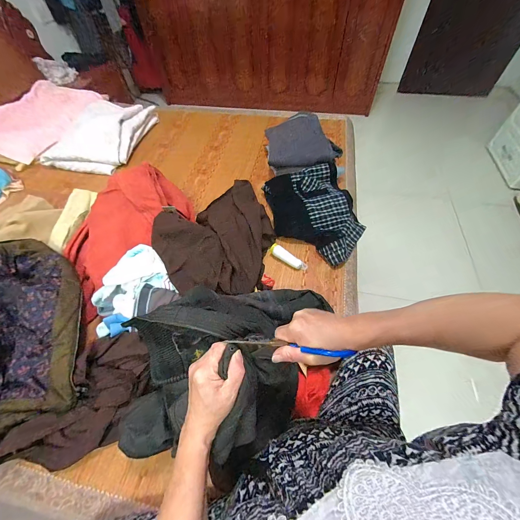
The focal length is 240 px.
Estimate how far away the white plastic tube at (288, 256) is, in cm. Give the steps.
Opposite edges: (271, 246), (305, 270)
Physical span: about 14.3 cm
Span in pixels = sqrt((305 - 271)^2 + (270 - 246)^2) = 42 px
Distance = focal length * physical span / span in pixels = 240 * 14.3 / 42 = 81.7 cm
